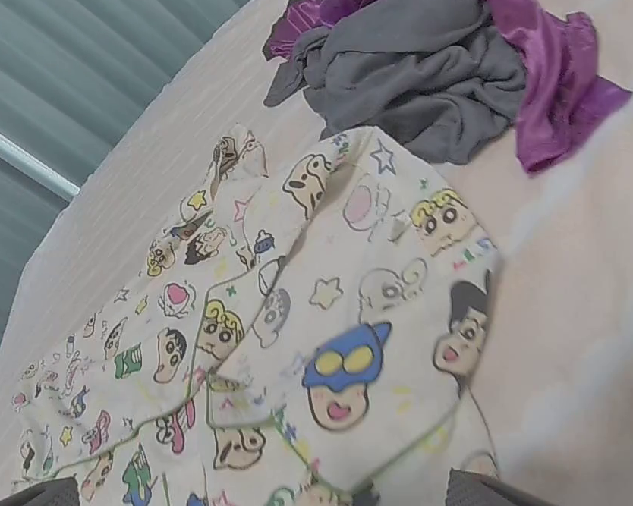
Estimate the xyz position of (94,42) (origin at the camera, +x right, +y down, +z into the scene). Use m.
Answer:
(-0.812, -0.826, 1.256)

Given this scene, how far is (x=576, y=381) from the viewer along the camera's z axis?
0.14m

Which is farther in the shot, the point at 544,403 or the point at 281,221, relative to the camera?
the point at 281,221

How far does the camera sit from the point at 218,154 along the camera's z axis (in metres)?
0.43

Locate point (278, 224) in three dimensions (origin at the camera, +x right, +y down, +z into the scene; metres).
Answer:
(-0.027, -0.021, 0.285)

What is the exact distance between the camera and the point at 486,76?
9.04 inches

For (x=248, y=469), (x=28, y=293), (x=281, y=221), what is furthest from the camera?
(x=28, y=293)

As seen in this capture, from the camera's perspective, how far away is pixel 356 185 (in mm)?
277

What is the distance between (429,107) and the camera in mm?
245

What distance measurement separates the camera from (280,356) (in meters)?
0.24

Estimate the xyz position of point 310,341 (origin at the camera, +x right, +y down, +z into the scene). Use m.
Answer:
(-0.003, 0.053, 0.233)

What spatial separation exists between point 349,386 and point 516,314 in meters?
0.08

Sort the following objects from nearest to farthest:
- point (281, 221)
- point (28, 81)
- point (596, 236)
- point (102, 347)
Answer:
point (596, 236) → point (281, 221) → point (102, 347) → point (28, 81)

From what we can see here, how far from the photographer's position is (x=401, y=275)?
221 mm

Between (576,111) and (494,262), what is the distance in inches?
4.16

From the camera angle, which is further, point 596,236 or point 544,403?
point 596,236

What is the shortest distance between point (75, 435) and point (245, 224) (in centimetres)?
27.4

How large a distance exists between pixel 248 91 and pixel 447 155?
1.341 ft

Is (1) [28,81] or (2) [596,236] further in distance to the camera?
(1) [28,81]

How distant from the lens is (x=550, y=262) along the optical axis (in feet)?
0.58

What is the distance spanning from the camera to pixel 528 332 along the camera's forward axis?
0.545ft

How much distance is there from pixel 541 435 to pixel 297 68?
1.437 ft

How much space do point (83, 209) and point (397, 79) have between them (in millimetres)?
985
